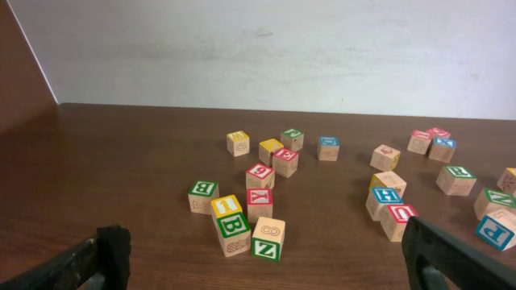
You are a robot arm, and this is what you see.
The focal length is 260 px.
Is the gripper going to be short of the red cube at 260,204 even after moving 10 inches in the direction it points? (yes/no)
No
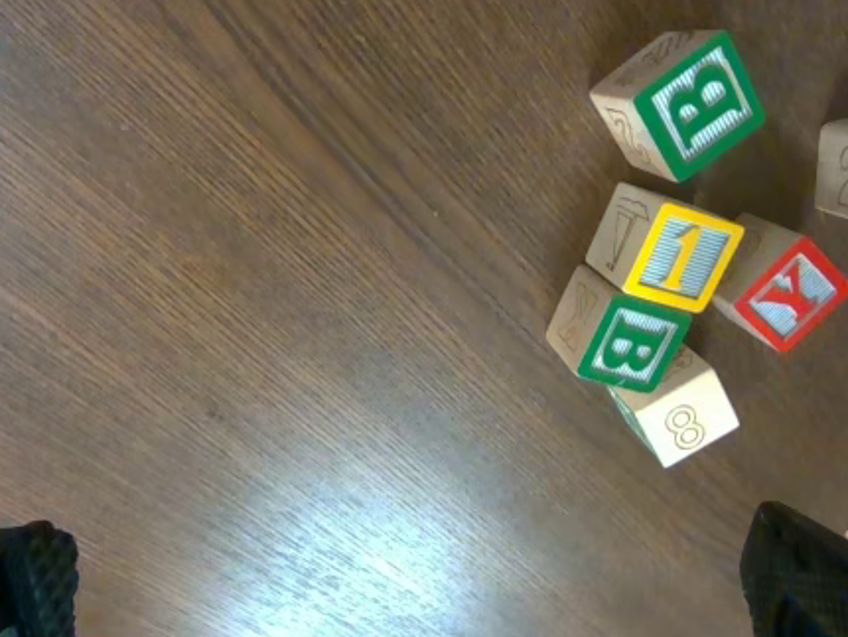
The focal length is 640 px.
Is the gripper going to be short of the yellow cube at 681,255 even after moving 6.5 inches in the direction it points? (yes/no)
No
